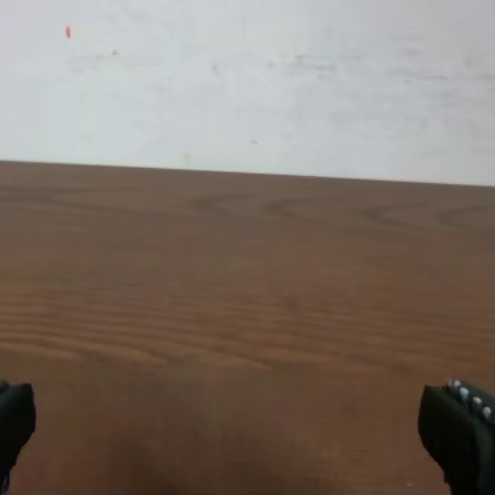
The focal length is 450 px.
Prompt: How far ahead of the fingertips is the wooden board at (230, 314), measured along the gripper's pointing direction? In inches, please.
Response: ~9.1 in

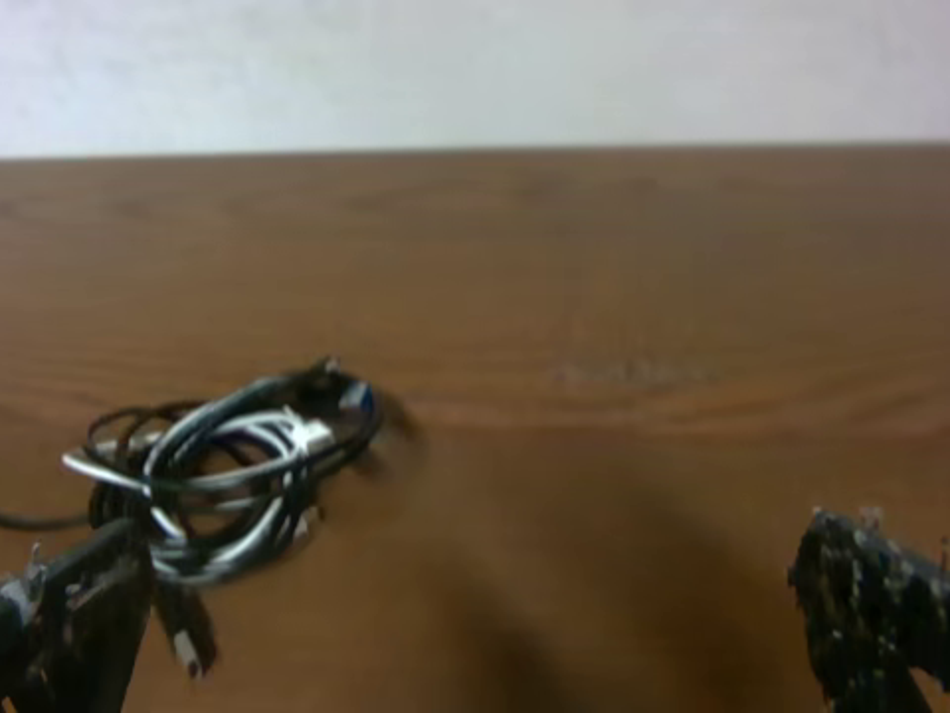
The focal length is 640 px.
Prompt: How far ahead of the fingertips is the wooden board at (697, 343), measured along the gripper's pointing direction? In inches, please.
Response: ~10.5 in

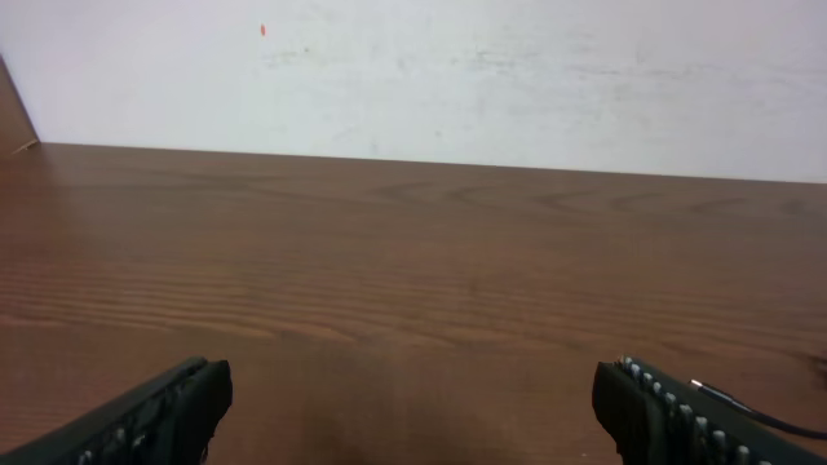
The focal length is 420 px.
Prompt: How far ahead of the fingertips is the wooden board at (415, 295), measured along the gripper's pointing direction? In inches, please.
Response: ~9.1 in

